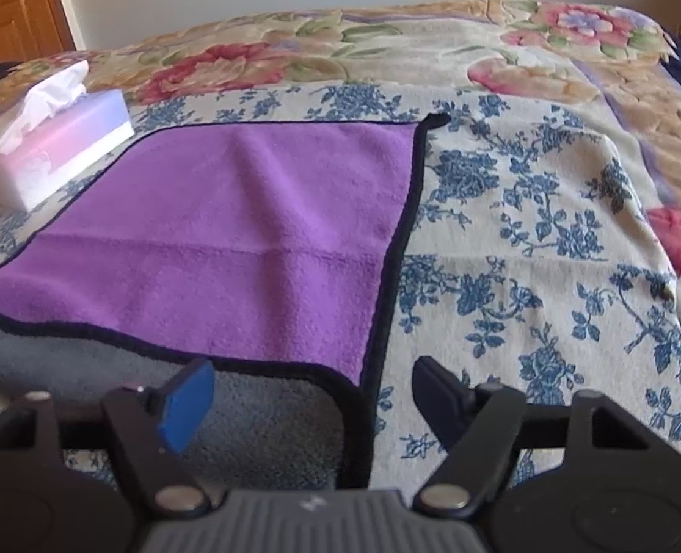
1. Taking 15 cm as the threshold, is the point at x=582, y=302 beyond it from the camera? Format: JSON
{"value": true}
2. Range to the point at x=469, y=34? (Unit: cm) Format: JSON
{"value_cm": 59.5}
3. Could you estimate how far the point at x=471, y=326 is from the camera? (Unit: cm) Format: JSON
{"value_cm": 20.5}
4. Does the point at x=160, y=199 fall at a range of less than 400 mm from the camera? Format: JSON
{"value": true}
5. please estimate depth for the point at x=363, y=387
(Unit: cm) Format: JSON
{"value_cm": 18.2}
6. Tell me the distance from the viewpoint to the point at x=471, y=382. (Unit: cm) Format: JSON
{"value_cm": 18.2}
